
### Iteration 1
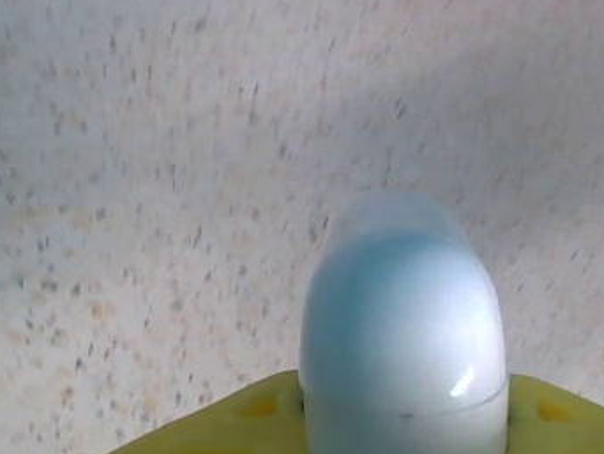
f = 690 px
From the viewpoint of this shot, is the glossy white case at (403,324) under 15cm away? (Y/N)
Y.
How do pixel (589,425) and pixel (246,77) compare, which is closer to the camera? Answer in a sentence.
Pretty sure it's pixel (589,425).
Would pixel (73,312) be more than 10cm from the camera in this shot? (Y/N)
Y.
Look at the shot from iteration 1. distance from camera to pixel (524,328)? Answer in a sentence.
It's about 32.0cm away.

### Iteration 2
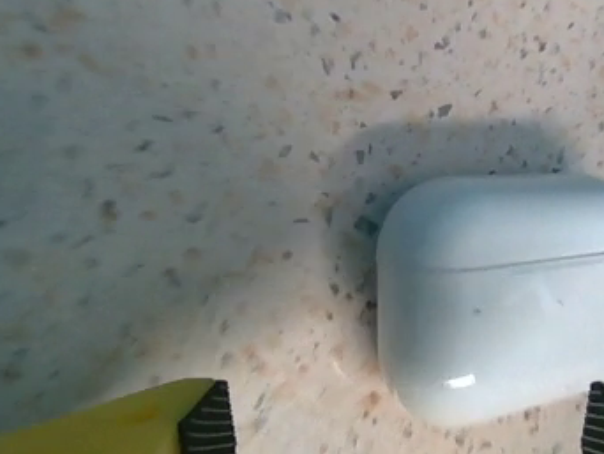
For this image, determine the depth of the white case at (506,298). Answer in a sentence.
I'd estimate 11.5cm.
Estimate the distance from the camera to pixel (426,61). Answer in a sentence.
The depth is 12.9cm.
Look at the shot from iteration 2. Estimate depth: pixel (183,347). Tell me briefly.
Maybe 11.4cm.
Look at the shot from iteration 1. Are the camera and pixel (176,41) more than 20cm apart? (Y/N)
Y.
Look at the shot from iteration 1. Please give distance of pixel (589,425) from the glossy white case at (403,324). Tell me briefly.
Best guess: 2.6cm.
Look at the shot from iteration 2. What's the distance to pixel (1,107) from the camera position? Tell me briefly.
Somewhere near 9.9cm.
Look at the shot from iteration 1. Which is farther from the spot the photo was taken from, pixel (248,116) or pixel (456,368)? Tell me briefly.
Pixel (248,116), I'd say.
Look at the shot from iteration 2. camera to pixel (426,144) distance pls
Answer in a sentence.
It's 13.1cm away.
